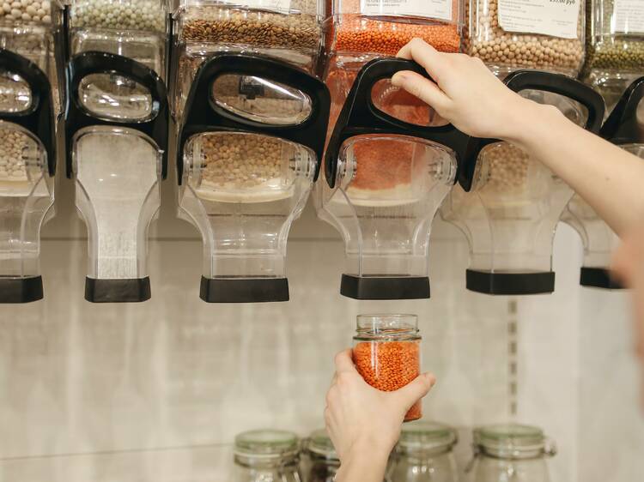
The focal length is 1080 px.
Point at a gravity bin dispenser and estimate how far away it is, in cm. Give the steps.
Pixel: (115, 166)
Edge pixels: (110, 53), (120, 302)
Apparent size = √((120 - 110)² + (302 - 53)²) = 249 px
Real size ≈ 26.2 cm
Distance = focal length × real size / apparent size = 1080 × 26.2 / 249 = 113.6 cm
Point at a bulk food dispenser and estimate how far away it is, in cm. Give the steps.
Pixel: (249, 169)
Edge pixels: (237, 301), (259, 56)
Apparent size = √((259 - 237)² + (301 - 56)²) = 246 px
Real size ≈ 26.6 cm
Distance = focal length × real size / apparent size = 1080 × 26.6 / 246 = 116.8 cm
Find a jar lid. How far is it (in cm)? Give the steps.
Pixel: (513, 441)
Edge pixels: (474, 437), (553, 445)
Apparent size = √((553 - 474)² + (445 - 437)²) = 79 px
Real size ≈ 10.7 cm
Distance = focal length × real size / apparent size = 1080 × 10.7 / 79 = 146.3 cm
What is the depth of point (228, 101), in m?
1.137
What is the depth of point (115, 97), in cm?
111.6
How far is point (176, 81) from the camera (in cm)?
120.3
